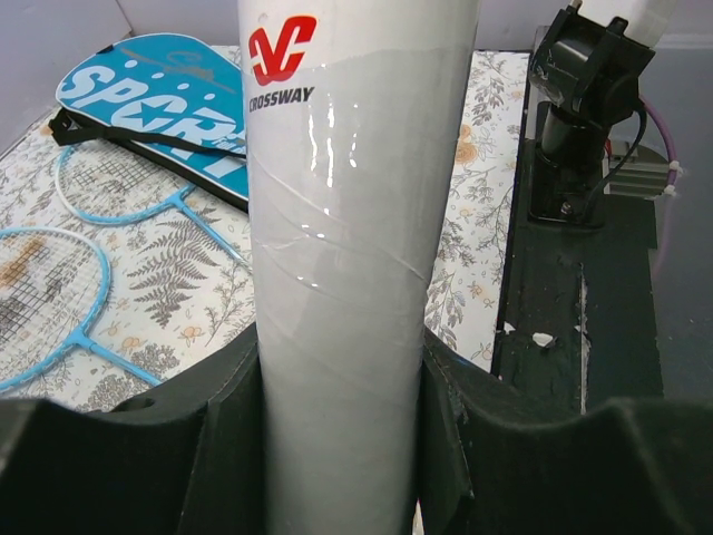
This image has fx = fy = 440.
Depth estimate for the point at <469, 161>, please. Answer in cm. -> 49.8 cm
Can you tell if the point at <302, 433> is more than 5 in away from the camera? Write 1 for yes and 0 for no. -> 0
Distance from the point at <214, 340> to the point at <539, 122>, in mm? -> 445 mm
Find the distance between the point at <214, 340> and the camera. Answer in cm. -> 39.8 cm
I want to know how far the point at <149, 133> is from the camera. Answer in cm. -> 56.3 cm
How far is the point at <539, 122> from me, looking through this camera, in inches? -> 20.5 in
